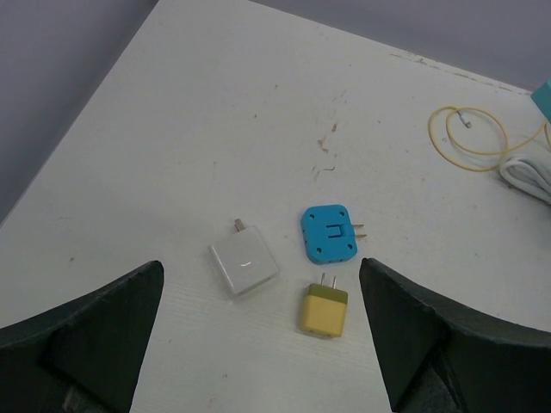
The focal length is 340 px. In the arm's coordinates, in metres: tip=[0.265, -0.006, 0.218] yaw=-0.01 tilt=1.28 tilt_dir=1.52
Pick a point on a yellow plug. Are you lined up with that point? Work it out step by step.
Yellow plug: pixel (325, 303)
Going straight down, the gripper lands at: (244, 321)
Offset right in the image ≈ 0.078 m
Offset up in the image ≈ 0.015 m
Image right, in the arm's axes = (cos(yaw), sin(yaw)) = (cos(-0.01), sin(-0.01)) = (1.000, -0.010)
Image up, in the arm's axes = (-sin(yaw), cos(yaw)) = (0.010, 1.000)
Move = offset right * image right + offset up * image up = 0.078 * (1.000, -0.010) + 0.015 * (0.010, 1.000) = (0.078, 0.014) m
Target = tip + move = (0.265, -0.006) + (0.078, 0.014) = (0.343, 0.008) m
Length of the move = sqrt(0.078^2 + 0.014^2) = 0.079 m
Lined up (within 0.02 m)? 0.079 >= 0.02, so no
